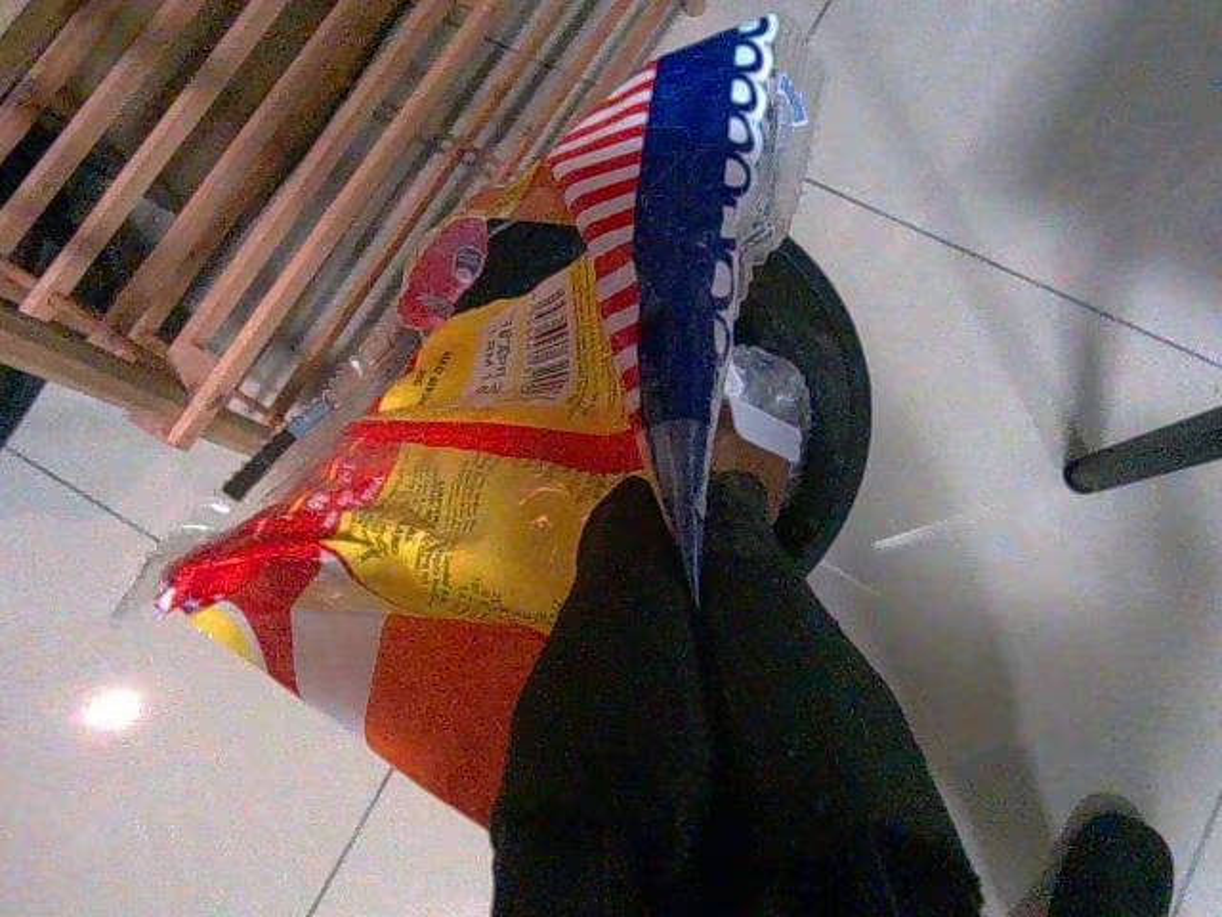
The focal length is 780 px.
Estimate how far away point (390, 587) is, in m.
0.129
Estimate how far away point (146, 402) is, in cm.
33.5
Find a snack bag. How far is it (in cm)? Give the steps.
Location: (396, 587)
Endpoints: (326, 711), (809, 100)
Apparent size = sqrt((809 - 326)^2 + (711 - 100)^2) = 779 px
Real size: about 12.4 cm
Depth = focal length * real size / apparent size = 780 * 12.4 / 779 = 12.4 cm
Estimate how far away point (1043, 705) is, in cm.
58.3
